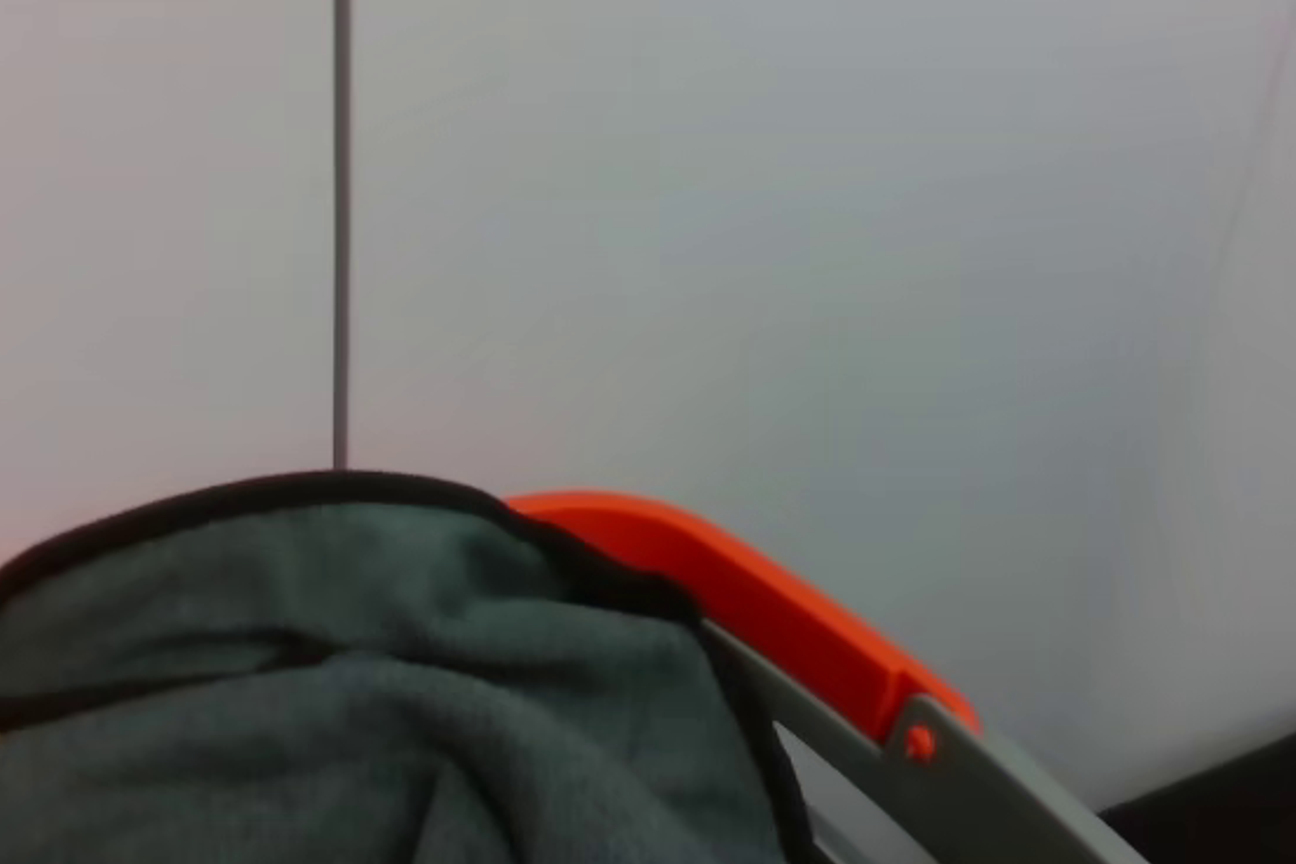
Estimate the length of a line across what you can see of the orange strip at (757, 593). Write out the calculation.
Real size ≈ 2.4 cm
Endpoints: (732, 632), (777, 563)
Apparent size = sqrt((777 - 732)^2 + (632 - 563)^2) = 82 px
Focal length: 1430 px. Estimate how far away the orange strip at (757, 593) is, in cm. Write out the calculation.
Depth = focal length * real size / apparent size = 1430 * 2.4 / 82 = 41.9 cm
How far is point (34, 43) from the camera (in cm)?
31.1
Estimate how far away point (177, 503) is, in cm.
35.9
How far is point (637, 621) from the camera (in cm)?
39.0
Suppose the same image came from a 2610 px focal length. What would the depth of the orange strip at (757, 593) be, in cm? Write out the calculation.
Depth = focal length * real size / apparent size = 2610 * 2.4 / 82 = 76.4 cm
